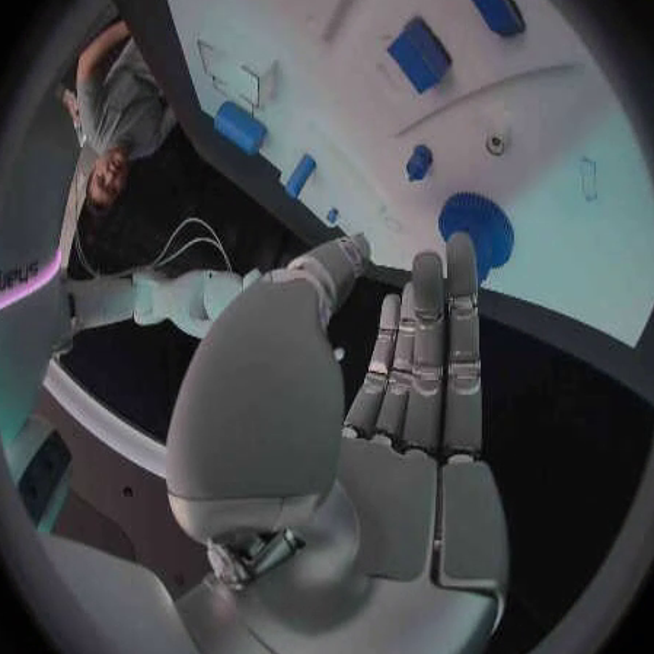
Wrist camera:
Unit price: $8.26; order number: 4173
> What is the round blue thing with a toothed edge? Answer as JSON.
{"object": "gear"}
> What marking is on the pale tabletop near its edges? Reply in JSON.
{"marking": "thin dark outlines of shapes"}
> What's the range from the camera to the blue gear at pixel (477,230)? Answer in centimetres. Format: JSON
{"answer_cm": 10.6}
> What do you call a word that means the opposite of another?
An antonym
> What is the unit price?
The unit price is $8.26.
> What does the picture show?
A grey robotic hand reaches toward a pale table with blue parts on it, while a person in a grey shirt is visible off to the side.
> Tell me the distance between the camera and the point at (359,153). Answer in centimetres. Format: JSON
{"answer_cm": 14.5}
